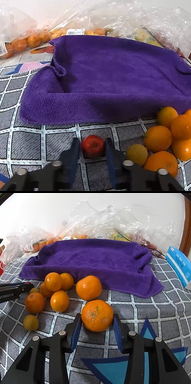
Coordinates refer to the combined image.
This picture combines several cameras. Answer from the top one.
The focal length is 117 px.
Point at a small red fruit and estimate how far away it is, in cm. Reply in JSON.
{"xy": [93, 146], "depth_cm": 11.2}
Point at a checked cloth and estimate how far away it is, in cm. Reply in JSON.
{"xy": [25, 147], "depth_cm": 10.9}
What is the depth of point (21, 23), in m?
0.179
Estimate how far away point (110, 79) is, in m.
0.188
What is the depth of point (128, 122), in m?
0.147
